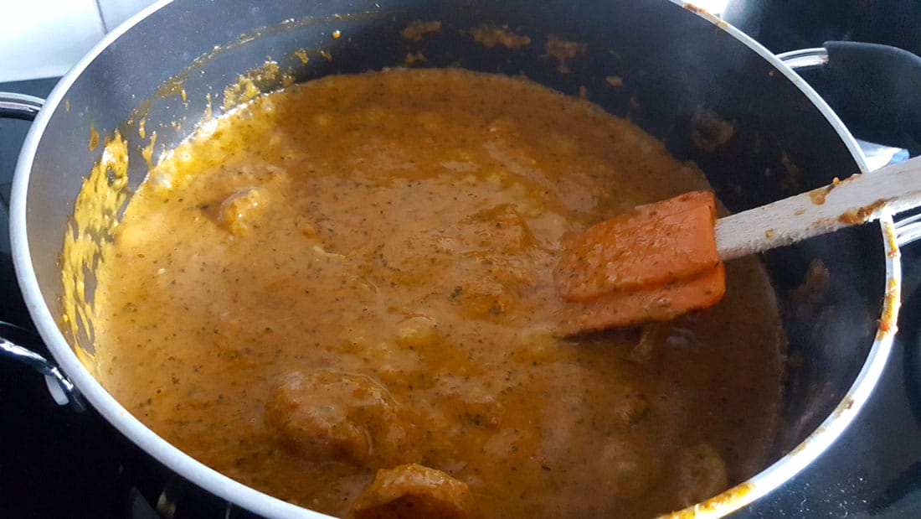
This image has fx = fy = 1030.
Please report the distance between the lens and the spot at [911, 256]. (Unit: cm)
40.6 cm
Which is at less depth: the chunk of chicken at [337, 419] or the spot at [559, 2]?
the chunk of chicken at [337, 419]
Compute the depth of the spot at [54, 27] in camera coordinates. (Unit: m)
0.424 m
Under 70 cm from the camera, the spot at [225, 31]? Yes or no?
yes
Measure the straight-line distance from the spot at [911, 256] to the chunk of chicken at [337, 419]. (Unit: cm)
23.4 cm
